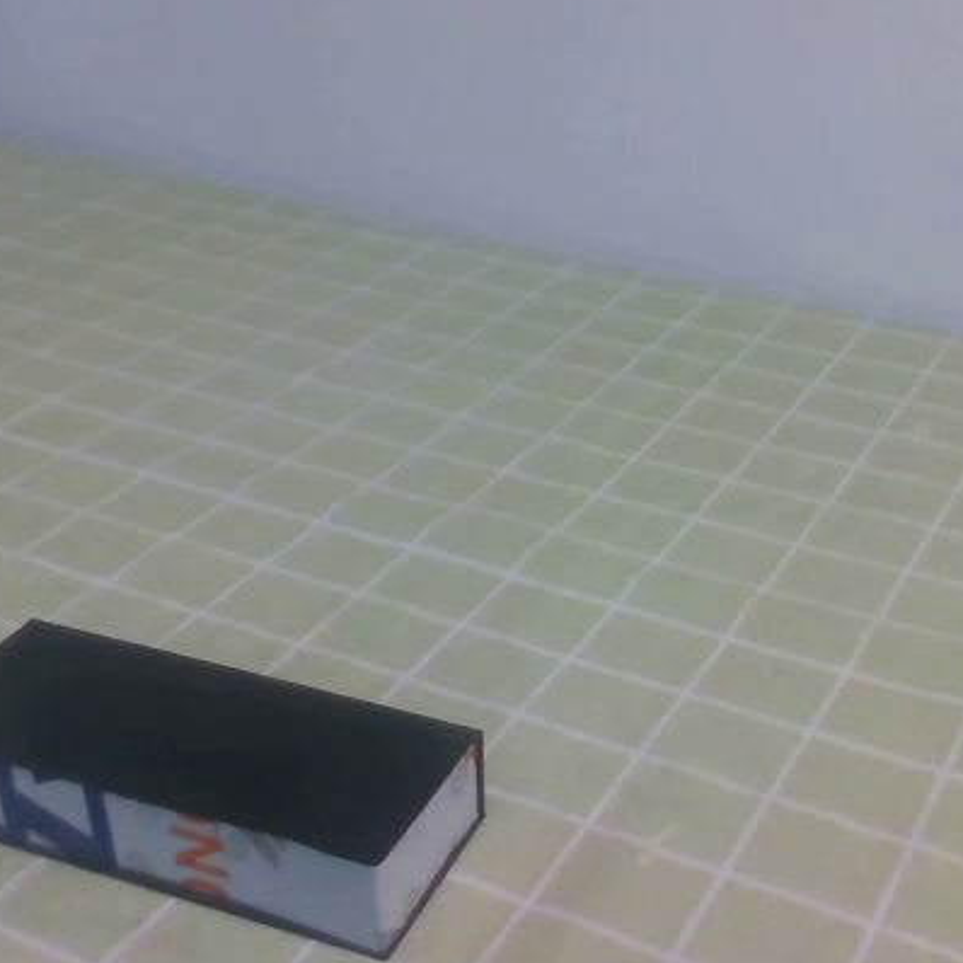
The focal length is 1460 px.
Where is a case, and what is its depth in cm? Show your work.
Location: (192, 785)
Opposite edges: (153, 887), (220, 665)
Apparent span = √((220 − 153)² + (887 − 665)²) = 232 px
Actual span ≈ 7.3 cm
Distance from the camera = focal length × actual span / apparent span = 1460 × 7.3 / 232 = 45.9 cm
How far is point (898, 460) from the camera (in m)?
0.74
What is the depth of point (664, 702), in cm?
56.3
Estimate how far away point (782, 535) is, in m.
0.67
